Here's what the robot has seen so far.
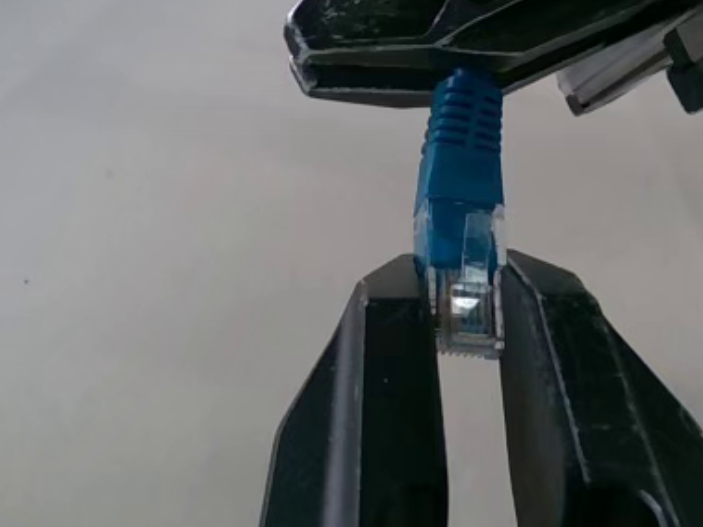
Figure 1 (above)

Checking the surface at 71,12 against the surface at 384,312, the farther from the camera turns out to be the surface at 71,12.
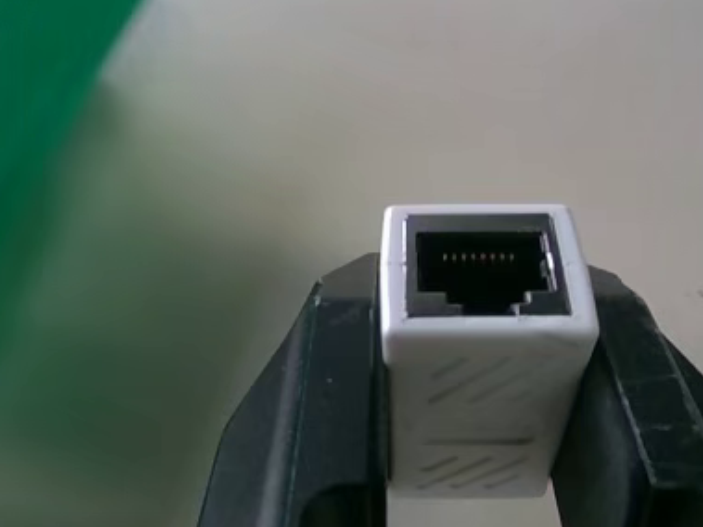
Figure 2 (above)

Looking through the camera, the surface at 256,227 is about 131 mm away.
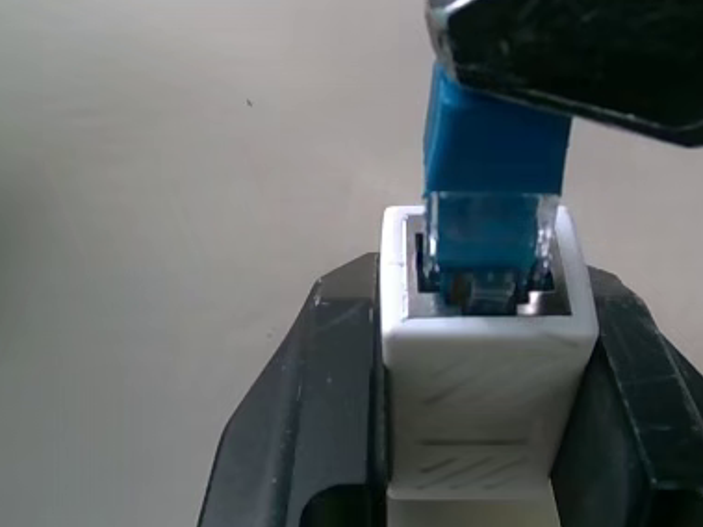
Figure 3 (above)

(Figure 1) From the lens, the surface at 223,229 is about 255 mm away.
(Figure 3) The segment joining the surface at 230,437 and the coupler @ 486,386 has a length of 26 mm.
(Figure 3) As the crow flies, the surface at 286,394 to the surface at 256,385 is 4 mm.
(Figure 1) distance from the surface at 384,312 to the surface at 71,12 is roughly 348 mm
